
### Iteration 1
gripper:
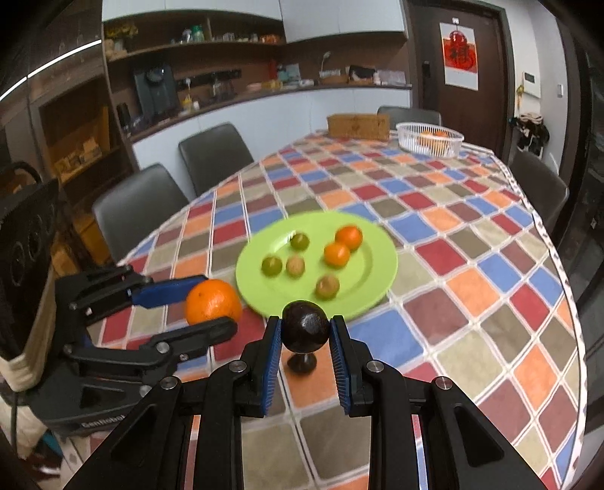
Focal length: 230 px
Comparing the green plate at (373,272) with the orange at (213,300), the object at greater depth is the green plate.
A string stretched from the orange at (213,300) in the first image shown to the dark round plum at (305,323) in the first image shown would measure 6.0 cm.

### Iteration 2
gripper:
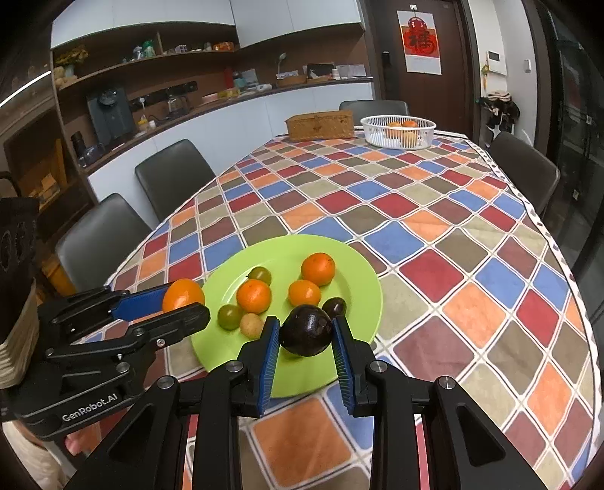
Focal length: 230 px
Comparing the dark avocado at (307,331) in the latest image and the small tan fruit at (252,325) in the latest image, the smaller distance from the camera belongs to the dark avocado.
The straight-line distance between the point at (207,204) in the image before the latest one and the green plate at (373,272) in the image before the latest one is 45.9 cm.
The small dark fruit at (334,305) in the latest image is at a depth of 22.3 cm.
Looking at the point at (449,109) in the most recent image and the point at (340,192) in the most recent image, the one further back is the point at (449,109) in the most recent image.
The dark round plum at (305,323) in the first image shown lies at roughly 11.1 cm from the camera.
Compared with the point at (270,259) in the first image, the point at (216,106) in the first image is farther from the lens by 70.9 cm.
